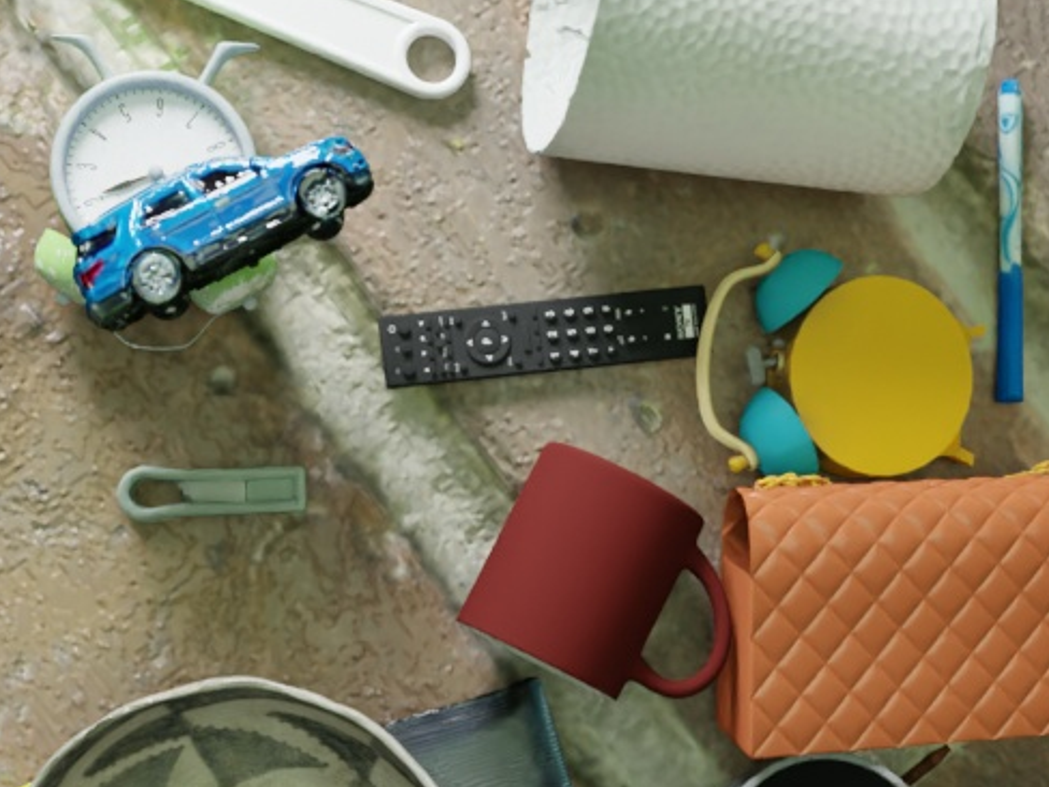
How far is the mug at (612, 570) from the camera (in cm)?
80.1
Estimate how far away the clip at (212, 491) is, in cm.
79.8
